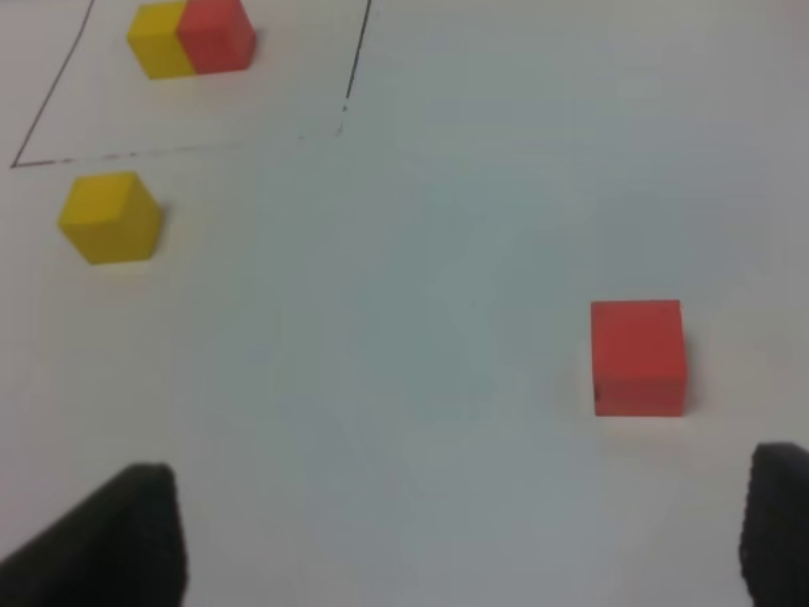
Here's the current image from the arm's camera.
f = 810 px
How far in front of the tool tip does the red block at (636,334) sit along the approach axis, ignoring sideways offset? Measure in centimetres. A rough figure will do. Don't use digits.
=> Twenty-two centimetres.
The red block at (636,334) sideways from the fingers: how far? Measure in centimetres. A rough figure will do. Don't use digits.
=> Right by ten centimetres.
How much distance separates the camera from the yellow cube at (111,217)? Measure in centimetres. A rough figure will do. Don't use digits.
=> Forty-six centimetres.
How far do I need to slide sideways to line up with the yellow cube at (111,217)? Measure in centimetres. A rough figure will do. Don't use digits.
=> Left by seventeen centimetres.
